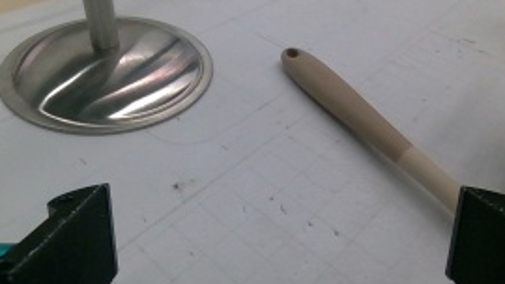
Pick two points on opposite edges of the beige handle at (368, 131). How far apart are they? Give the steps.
Real size ≈ 2.0 cm
Edges: (360, 141), (382, 116)
Apparent size = √((382 - 360)² + (141 - 116)²) = 33 px
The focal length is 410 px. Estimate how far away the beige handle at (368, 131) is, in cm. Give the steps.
Distance = focal length · real size / apparent size = 410 · 2.0 / 33 = 24.8 cm
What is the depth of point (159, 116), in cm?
25.9
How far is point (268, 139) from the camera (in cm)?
25.6
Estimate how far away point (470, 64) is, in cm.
33.7
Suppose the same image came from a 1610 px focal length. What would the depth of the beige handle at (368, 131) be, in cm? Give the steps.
Distance = focal length · real size / apparent size = 1610 · 2.0 / 33 = 97.6 cm
